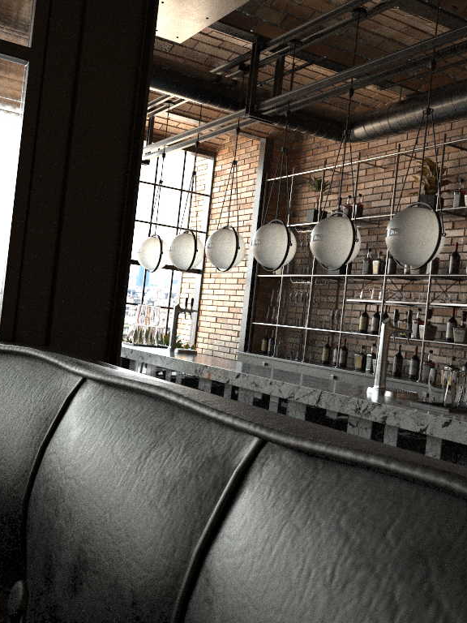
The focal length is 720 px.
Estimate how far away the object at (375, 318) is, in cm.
705.3
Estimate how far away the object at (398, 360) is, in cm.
666.2
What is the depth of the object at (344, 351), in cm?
738.7
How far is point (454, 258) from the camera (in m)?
6.19
